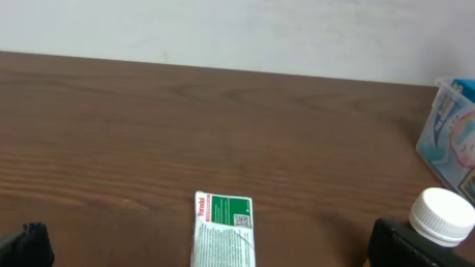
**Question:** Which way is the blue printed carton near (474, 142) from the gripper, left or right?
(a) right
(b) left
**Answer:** (a)

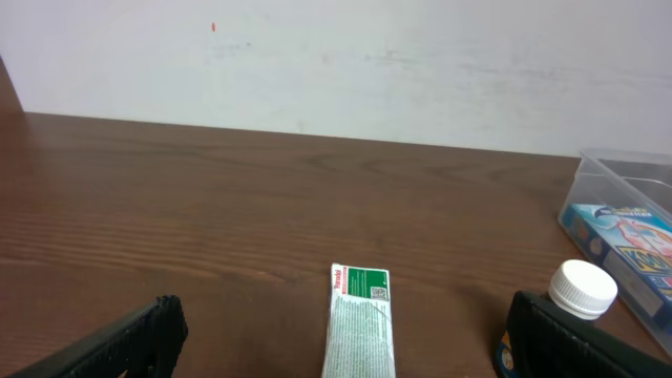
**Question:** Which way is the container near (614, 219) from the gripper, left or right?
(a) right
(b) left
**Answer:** (a)

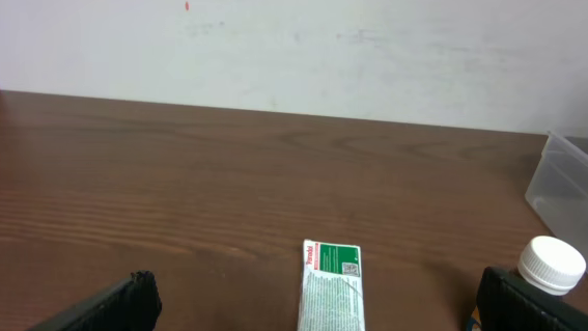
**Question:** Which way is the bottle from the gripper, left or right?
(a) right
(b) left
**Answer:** (a)

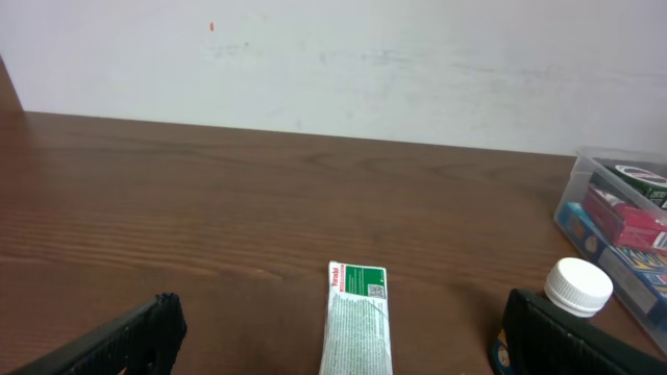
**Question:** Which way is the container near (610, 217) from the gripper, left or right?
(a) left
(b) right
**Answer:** (b)

